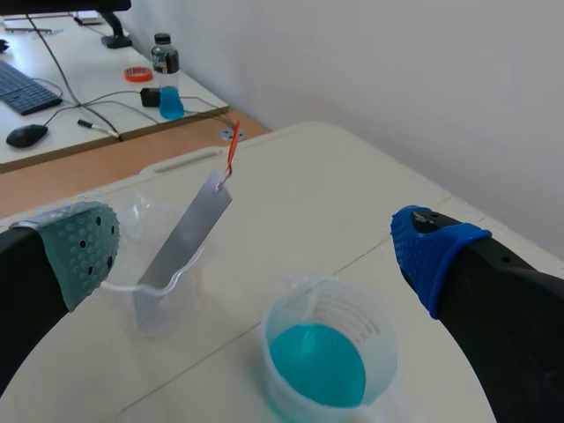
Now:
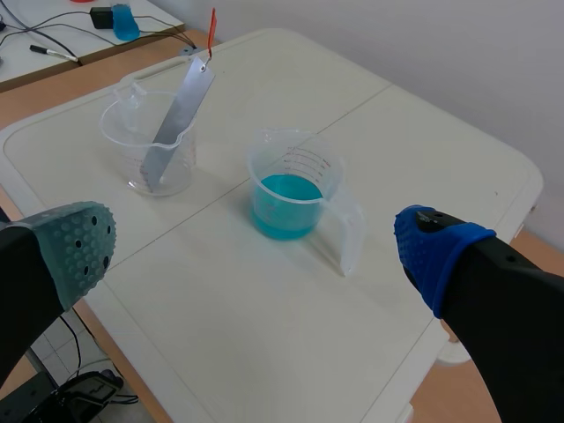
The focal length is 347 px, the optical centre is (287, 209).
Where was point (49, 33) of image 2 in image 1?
[98, 110]
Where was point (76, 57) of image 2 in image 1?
[117, 133]
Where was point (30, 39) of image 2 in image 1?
[80, 113]
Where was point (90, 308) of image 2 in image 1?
out of view
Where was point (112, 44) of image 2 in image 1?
[155, 122]
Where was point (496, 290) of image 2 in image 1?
on the gripper
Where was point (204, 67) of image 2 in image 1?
[220, 185]
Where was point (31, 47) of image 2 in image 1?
[79, 121]
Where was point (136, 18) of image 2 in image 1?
[182, 98]
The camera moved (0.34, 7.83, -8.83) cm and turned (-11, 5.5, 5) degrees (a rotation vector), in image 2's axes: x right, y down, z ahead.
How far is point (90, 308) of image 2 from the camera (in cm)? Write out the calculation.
In image 1: out of view, so can't triangulate
Estimated depth ≈ 31.0 cm
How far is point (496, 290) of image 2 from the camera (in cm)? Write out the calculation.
In image 1: it moves with the camera, so can't triangulate
Estimated depth ≈ 7.6 cm
